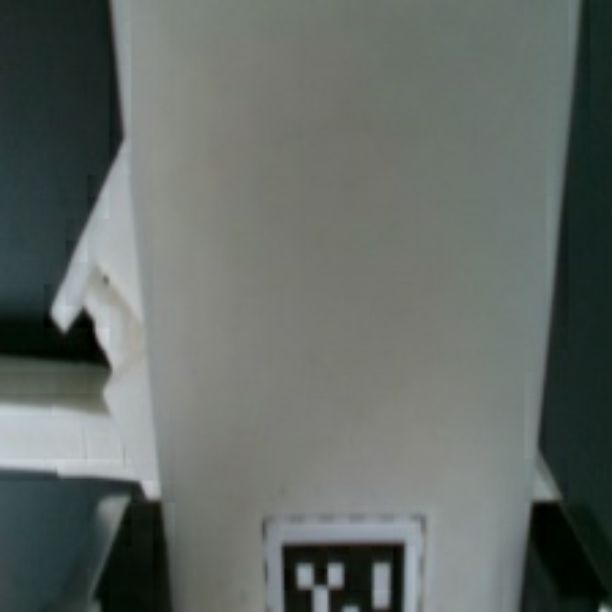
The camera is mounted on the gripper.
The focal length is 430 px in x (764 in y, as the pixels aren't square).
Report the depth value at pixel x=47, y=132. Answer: 21.7 centimeters
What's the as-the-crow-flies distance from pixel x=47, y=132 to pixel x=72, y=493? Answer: 12.0 centimeters
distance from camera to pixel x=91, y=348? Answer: 24.0 centimeters
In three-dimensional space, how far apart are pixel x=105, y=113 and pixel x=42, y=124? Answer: 3.2 centimeters
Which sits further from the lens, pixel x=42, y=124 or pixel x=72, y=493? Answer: pixel x=72, y=493
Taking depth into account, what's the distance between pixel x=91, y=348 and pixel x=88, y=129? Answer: 6.8 centimeters
